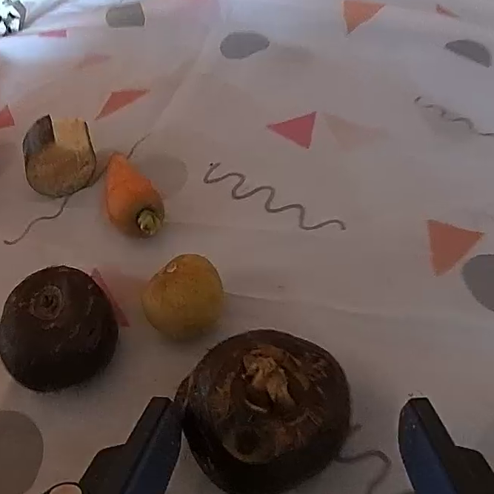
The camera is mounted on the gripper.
- Relative to the carrot, is steering to the right a move toward or away from it?
(1) away from
(2) toward
- (1)
- In a depth map from this camera where larger values mean farther, would the dark root have a smaller value than the carrot?
(1) no
(2) yes
- (2)
- Sorting the dark root and the carrot by pixel x in descending order, which comes first, the carrot or the dark root?
(1) the carrot
(2) the dark root
- (2)
- Would it be correct to say the carrot sits farther from the lens than the dark root?
(1) yes
(2) no
- (1)
